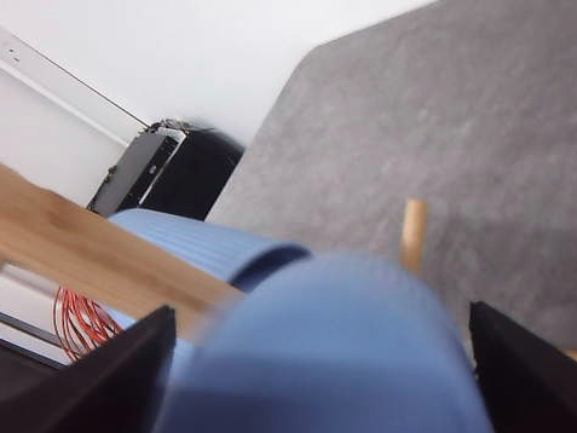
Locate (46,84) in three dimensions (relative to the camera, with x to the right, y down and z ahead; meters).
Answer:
(-0.870, -0.480, 2.021)

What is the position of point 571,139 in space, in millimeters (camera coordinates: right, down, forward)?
(220, -60, 414)

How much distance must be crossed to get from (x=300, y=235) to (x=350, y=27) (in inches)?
15.48

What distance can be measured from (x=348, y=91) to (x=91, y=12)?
0.93 m

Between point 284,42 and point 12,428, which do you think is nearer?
point 12,428

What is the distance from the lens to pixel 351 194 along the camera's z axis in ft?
2.04

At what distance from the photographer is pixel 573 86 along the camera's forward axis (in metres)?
0.44

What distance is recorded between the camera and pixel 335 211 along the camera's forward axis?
630 mm

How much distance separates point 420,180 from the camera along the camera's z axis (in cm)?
53.5

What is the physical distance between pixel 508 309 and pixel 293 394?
1.080ft

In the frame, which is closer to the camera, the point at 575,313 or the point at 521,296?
the point at 575,313

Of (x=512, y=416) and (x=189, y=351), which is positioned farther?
(x=189, y=351)

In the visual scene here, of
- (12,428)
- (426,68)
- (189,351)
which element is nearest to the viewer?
(12,428)

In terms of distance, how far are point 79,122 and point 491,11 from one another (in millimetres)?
1871

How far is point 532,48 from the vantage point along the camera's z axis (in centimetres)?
50.5

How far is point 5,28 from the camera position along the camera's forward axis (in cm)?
195.4

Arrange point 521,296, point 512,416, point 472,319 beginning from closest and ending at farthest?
1. point 512,416
2. point 472,319
3. point 521,296

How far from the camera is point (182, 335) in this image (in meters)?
0.20

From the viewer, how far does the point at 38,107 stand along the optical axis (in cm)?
208.6

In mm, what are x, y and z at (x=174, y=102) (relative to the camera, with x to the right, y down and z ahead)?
(-349, -353, 1695)

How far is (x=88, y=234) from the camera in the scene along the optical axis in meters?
0.18

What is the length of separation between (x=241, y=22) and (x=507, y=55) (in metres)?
0.63
